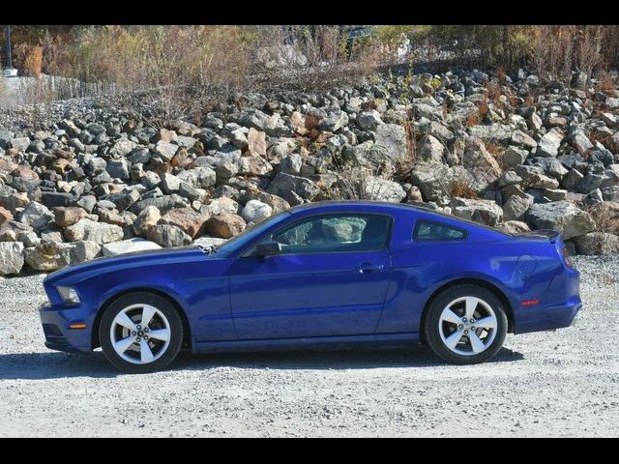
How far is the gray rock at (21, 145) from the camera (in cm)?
1744.5
